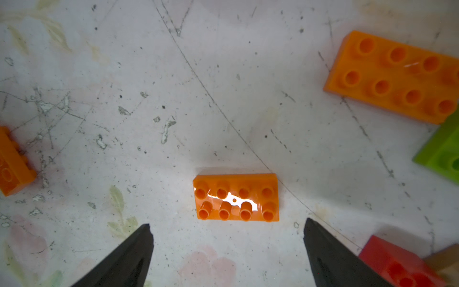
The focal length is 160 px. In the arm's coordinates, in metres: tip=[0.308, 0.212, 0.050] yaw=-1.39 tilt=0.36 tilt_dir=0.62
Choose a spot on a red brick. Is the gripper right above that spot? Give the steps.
Red brick: at (394, 263)
Where the gripper would land: (233, 207)
Gap right in the image ~ 0.102 m
Gap up in the image ~ -0.021 m
Image right, in the arm's axes = (cos(yaw), sin(yaw)) = (cos(-1.39), sin(-1.39)) = (0.180, -0.984)
Image up, in the arm's axes = (-sin(yaw), cos(yaw)) = (0.984, 0.180)
Move = gap right * image right + gap up * image up = 0.102 * (0.180, -0.984) + (-0.021) * (0.984, 0.180) = (-0.002, -0.104) m
New position = tip + move = (0.308, 0.212) + (-0.002, -0.104) = (0.306, 0.108) m
Length of the move = sqrt((-0.002)**2 + (-0.104)**2) = 0.104 m
Lined up (within 0.02 m)? 0.104 >= 0.02, so no
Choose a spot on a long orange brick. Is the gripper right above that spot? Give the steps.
Long orange brick: at (236, 197)
Where the gripper would land: (233, 207)
Gap right in the image ~ 0.001 m
Gap up in the image ~ 0.008 m
Image right, in the arm's axes = (cos(yaw), sin(yaw)) = (cos(-1.39), sin(-1.39)) = (0.180, -0.984)
Image up, in the arm's axes = (-sin(yaw), cos(yaw)) = (0.984, 0.180)
Move = gap right * image right + gap up * image up = 0.001 * (0.180, -0.984) + 0.008 * (0.984, 0.180) = (0.008, 0.000) m
New position = tip + move = (0.308, 0.212) + (0.008, 0.000) = (0.316, 0.212) m
Length of the move = sqrt(0.008**2 + 0.000**2) = 0.008 m
Lined up (within 0.02 m)? 0.008 < 0.02, so yes
